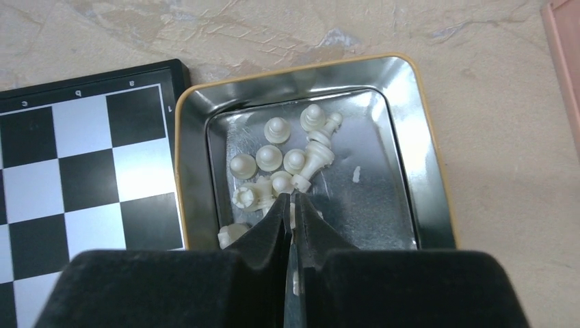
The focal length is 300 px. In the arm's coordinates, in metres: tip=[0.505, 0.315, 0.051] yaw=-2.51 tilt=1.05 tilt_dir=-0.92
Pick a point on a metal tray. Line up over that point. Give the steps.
Metal tray: pixel (387, 211)
Going straight down, the gripper lands at: (294, 201)
Gap right in the picture ≈ 0.055 m
Gap up in the picture ≈ -0.006 m
Picture right, in the arm's axes = (cos(yaw), sin(yaw)) = (cos(-2.51), sin(-2.51)) = (-0.807, -0.590)
Picture up, in the arm's axes = (-sin(yaw), cos(yaw)) = (0.590, -0.807)
Move = gap right × picture right + gap up × picture up = 0.055 × (-0.807, -0.590) + (-0.006) × (0.590, -0.807) = (-0.048, -0.028) m
Target = tip + move = (0.505, 0.315) + (-0.048, -0.028) = (0.457, 0.287) m
Length of the move = √((-0.048)² + (-0.028)²) = 0.056 m
Lined up to begin with (within 0.02 m)? 0.056 ≥ 0.02, so no
